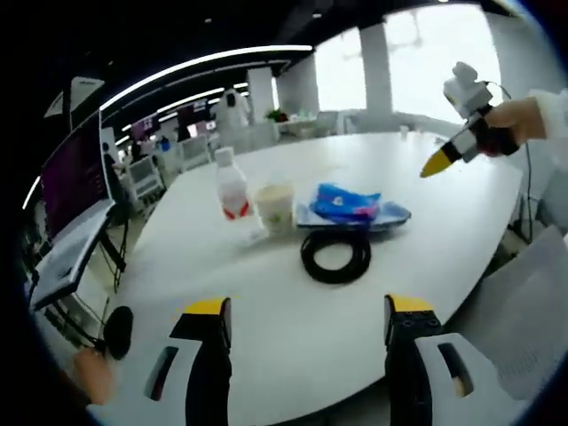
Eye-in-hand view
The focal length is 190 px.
- I want to know how far the flat plastic pack is from the camera. (Unit: m) Tell me briefly.
- About 0.332 meters.
- How long is the pale cup in actual size in m? Answer in a sentence.
- It comes to about 0.094 meters.
- open gripper how much for the pale cup in m? Tell me briefly.
- 0.061 meters or so.
- Please report the distance between the lens and the white table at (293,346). (Unit: m) Answer in a sentence.
- It's 0.179 meters away.
- How far is the pale cup from me, looking through this camera in m? Answer in a sentence.
- I'd estimate 0.312 meters.
- Tell me how far into the scene the blue packet sits, measured from the camera. (Unit: m) Tell me briefly.
- About 0.369 meters.
